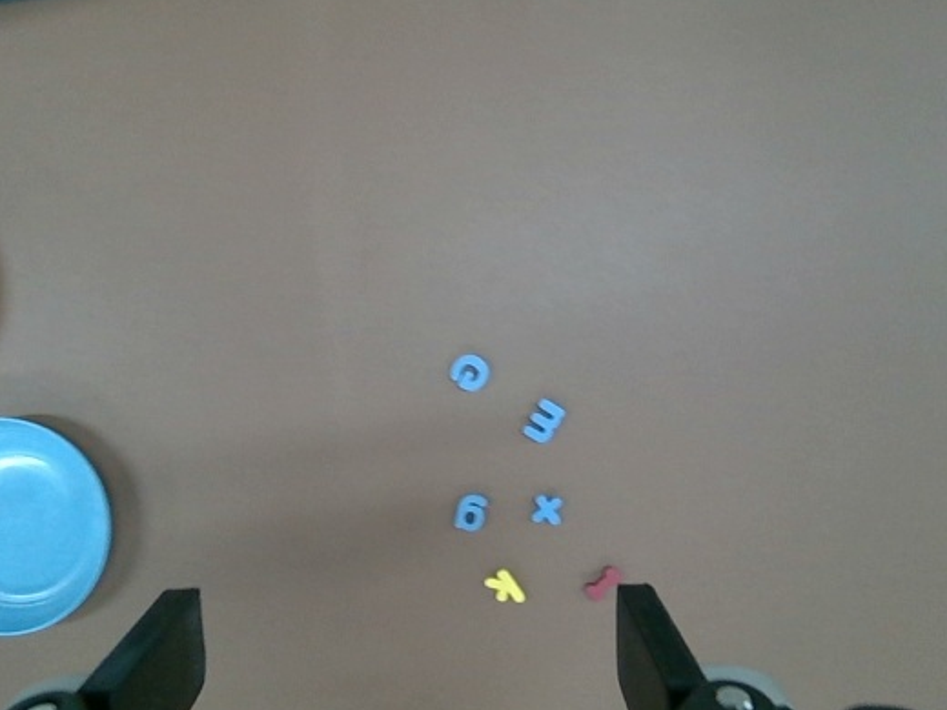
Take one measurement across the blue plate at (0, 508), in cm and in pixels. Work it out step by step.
Physical span: about 19.5 cm
Edge pixels: (1, 419), (1, 634)
Span in pixels = 634 - 419 = 215 px
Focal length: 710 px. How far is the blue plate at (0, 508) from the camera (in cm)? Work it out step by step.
Distance = focal length * physical span / span in pixels = 710 * 19.5 / 215 = 64.4 cm
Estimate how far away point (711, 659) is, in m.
0.628
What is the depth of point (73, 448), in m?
0.625
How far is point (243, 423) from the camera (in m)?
0.641
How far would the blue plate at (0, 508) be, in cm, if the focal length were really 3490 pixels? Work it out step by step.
Distance = focal length * physical span / span in pixels = 3490 * 19.5 / 215 = 316.5 cm
